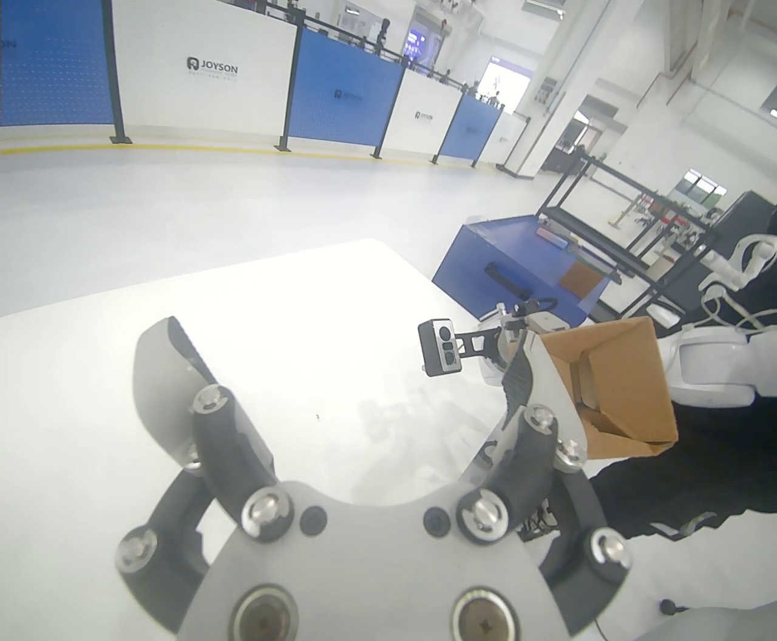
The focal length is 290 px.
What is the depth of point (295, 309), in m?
0.595
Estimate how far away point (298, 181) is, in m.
2.691
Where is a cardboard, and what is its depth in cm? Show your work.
Pixel: (610, 370)
Edge pixels: (595, 324), (626, 456)
Span in pixels = sqrt((626 - 595)^2 + (456 - 324)^2) = 136 px
Real span: about 8.9 cm
Distance from the camera = focal length * real span / span in pixels = 290 * 8.9 / 136 = 19.0 cm
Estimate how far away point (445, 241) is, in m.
2.779
